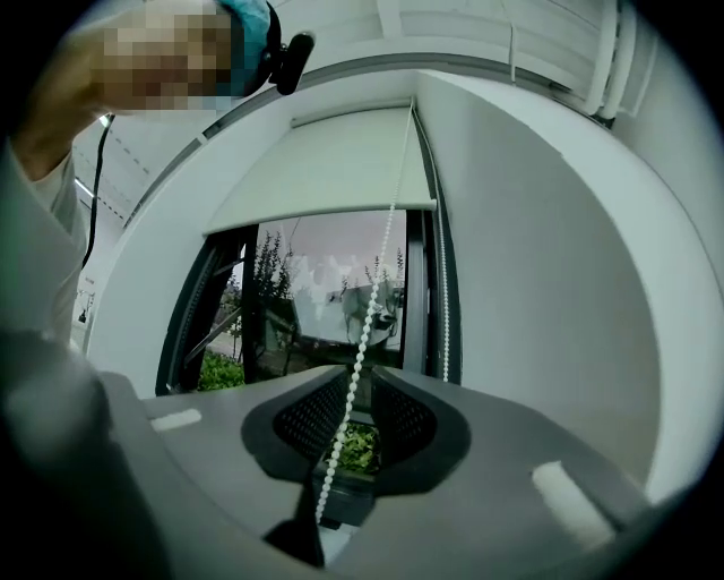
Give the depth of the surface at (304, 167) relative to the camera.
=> 43.0 centimeters, roughly.
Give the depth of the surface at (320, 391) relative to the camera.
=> 7.1 centimeters, roughly.
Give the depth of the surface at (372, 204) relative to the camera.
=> 30.9 centimeters, roughly.
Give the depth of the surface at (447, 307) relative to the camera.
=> 24.0 centimeters, roughly.
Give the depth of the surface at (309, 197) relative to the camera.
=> 35.3 centimeters, roughly.
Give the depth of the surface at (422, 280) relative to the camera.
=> 30.6 centimeters, roughly.
